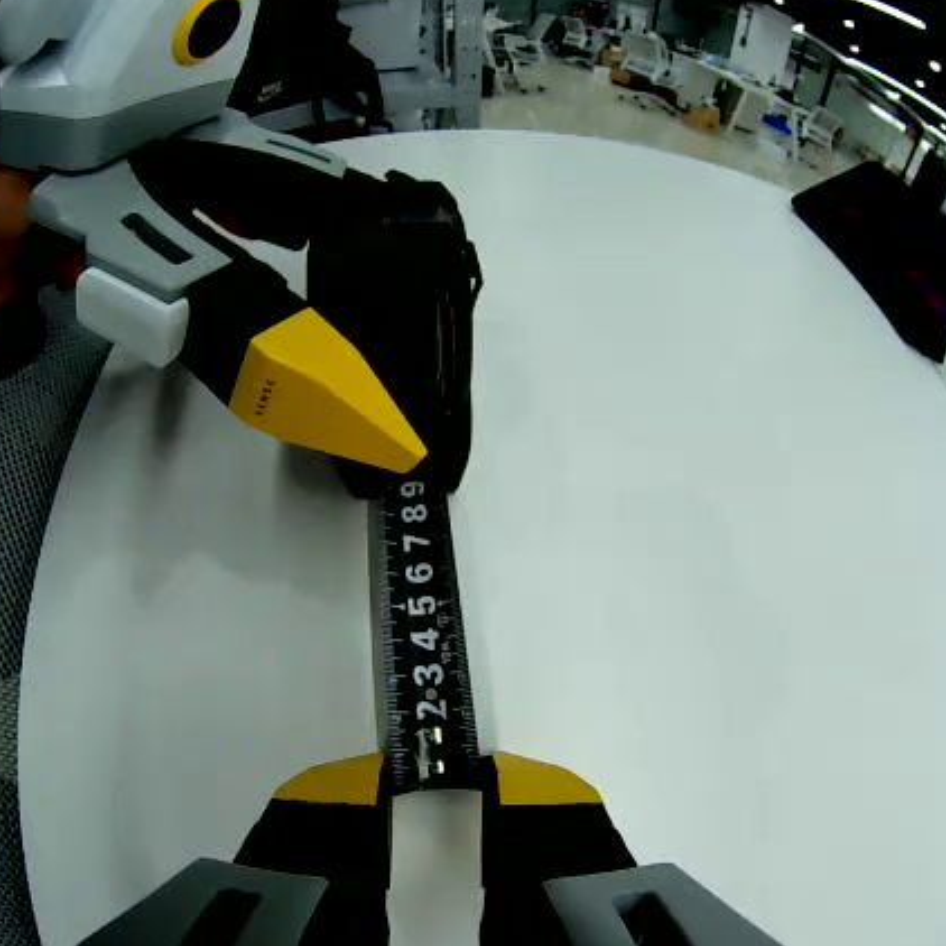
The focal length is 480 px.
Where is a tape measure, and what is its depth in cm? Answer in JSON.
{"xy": [420, 648], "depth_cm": 11.7}
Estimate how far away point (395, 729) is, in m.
0.11
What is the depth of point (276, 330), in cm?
10.7
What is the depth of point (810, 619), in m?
0.14
